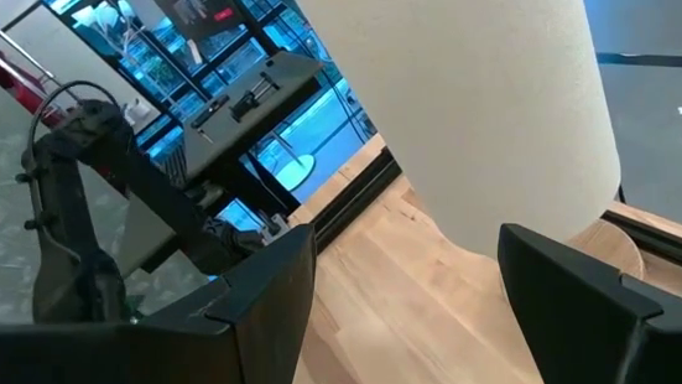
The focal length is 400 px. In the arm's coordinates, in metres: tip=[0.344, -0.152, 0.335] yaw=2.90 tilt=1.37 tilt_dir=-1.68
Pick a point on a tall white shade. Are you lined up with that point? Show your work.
Tall white shade: pixel (468, 84)
Going straight down, the gripper lands: below the picture
Gap right in the picture ≈ 0.029 m
Gap up in the picture ≈ 0.121 m
Picture right, in the arm's axes = (cos(yaw), sin(yaw)) = (cos(2.90), sin(2.90)) = (-0.971, 0.239)
Picture up, in the arm's axes = (-sin(yaw), cos(yaw)) = (-0.239, -0.971)
Move = gap right × picture right + gap up × picture up = 0.029 × (-0.971, 0.239) + 0.121 × (-0.239, -0.971) = (-0.057, -0.111) m
New position = tip + move = (0.344, -0.152) + (-0.057, -0.111) = (0.287, -0.263) m
Distance to move = √((-0.057)² + (-0.111)²) = 0.125 m
Lined up (within 0.02 m)? 0.125 ≥ 0.02, so no
